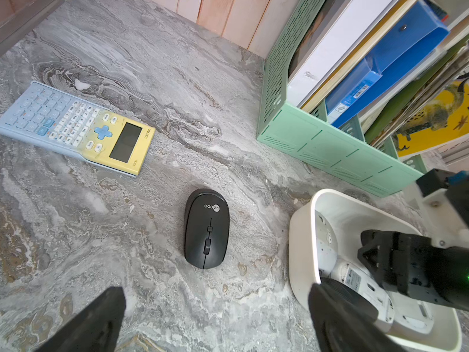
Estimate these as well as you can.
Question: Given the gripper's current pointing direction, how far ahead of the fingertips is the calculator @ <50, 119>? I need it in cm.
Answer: 18.4 cm

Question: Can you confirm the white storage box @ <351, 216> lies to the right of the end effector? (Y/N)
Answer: Y

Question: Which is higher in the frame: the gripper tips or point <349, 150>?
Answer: point <349, 150>

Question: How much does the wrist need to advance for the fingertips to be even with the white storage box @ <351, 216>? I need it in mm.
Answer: 204 mm

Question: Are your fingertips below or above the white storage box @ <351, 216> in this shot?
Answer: below

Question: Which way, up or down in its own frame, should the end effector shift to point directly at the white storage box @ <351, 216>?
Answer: down

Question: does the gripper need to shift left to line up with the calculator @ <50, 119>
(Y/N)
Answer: Y

